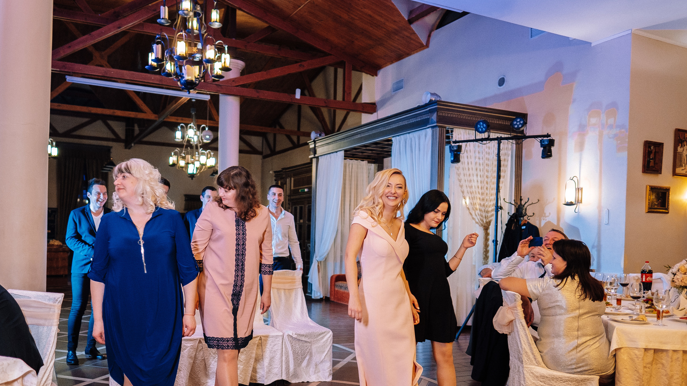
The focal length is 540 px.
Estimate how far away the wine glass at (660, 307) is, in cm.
352.5
